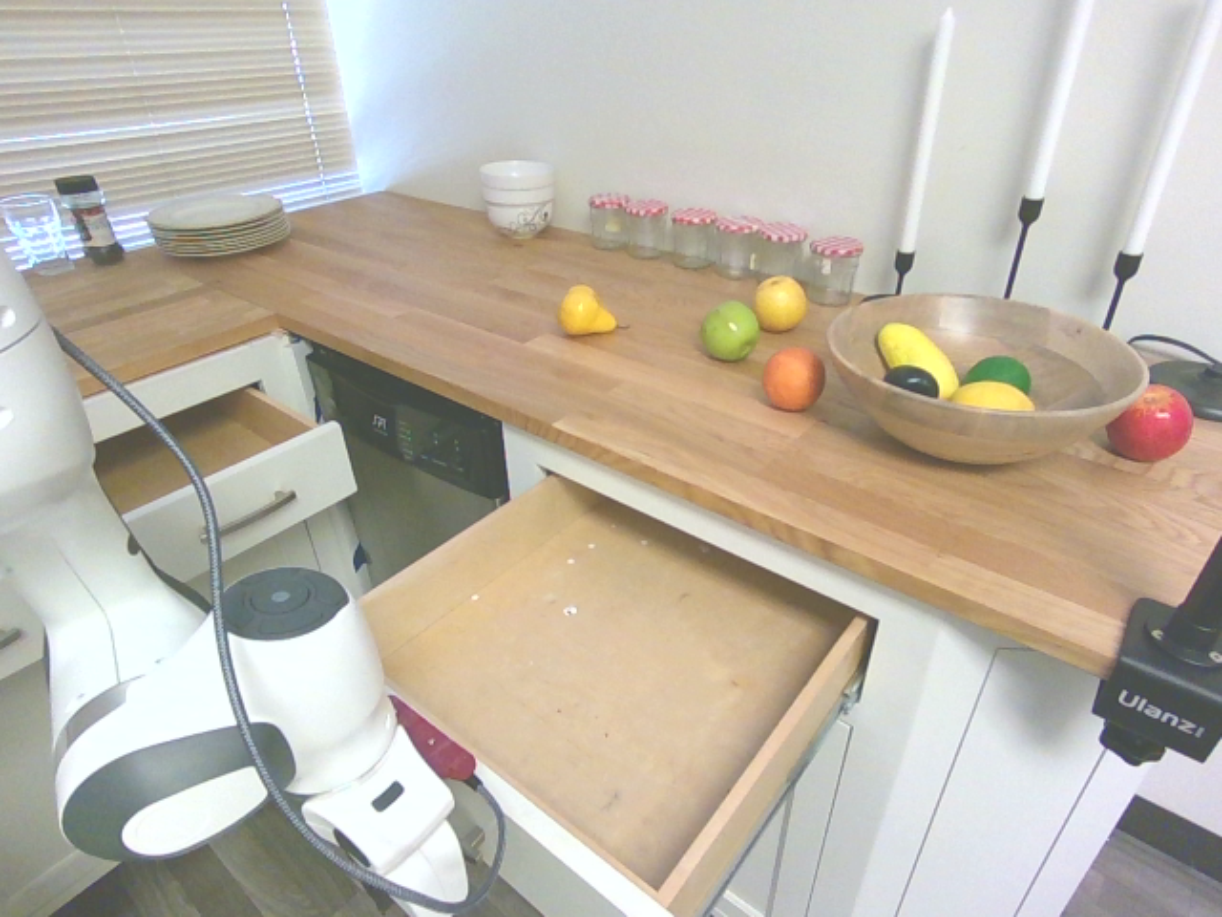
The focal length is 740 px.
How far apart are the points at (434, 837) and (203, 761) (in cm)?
16.9
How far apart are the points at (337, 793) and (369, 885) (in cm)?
17.2
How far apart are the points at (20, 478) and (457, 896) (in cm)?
39.0
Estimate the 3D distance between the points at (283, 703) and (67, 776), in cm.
10.8
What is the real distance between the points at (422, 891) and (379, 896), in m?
0.138
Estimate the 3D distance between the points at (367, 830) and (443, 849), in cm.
5.6
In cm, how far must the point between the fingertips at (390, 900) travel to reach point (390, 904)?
1.7
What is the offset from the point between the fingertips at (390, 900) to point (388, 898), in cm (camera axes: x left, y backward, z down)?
-0.5, 2.3, -1.5
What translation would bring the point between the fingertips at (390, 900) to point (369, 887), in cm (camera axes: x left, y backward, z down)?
0.9, 2.5, -2.6
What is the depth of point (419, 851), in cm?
48.1
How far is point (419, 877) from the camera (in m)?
0.476
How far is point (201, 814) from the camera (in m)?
0.387
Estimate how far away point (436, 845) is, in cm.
48.8
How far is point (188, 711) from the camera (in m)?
0.392
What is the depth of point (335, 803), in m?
0.471
